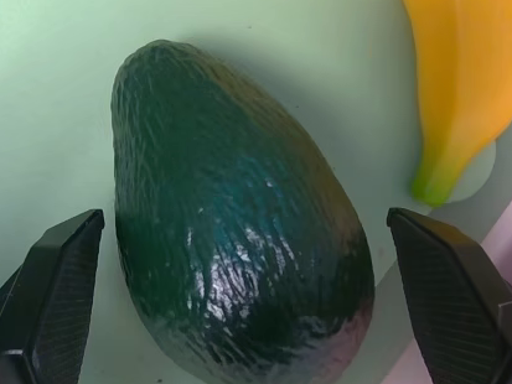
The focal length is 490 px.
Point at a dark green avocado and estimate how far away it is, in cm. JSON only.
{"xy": [244, 255], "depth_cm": 9.8}
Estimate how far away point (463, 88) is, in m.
0.15
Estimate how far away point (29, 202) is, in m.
0.14
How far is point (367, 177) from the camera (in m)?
0.16
